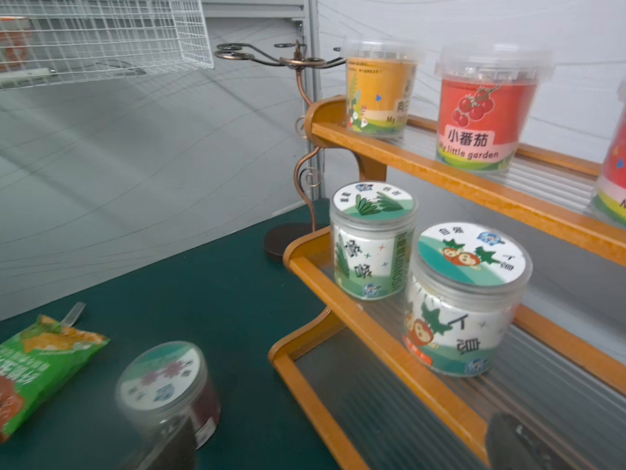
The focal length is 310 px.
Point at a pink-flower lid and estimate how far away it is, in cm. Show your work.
Position in the image: (166, 383)
Edge pixels: (117, 384), (206, 372)
Size in pixels = √((206 − 117)² + (384 − 372)²) = 90 px
True size ≈ 8.9 cm
Depth = focal length × true size ÷ size in pixels = 310 × 8.9 ÷ 90 = 30.7 cm
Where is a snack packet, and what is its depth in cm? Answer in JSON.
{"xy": [18, 373], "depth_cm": 38.1}
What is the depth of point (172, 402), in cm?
30.7
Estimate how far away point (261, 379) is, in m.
0.43
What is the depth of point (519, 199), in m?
0.18
